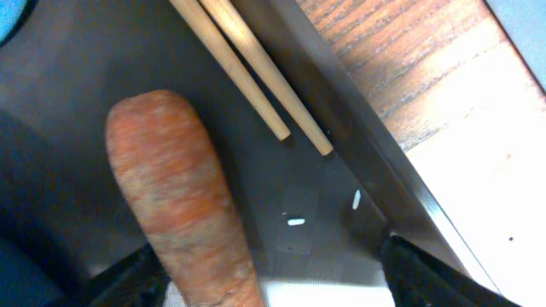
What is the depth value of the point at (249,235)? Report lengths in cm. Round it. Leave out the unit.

10

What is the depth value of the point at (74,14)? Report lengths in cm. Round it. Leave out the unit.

9

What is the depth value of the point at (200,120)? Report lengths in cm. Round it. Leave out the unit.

9

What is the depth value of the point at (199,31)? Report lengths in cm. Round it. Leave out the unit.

9

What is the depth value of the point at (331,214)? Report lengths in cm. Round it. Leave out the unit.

10

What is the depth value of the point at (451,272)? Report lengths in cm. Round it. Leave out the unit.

7

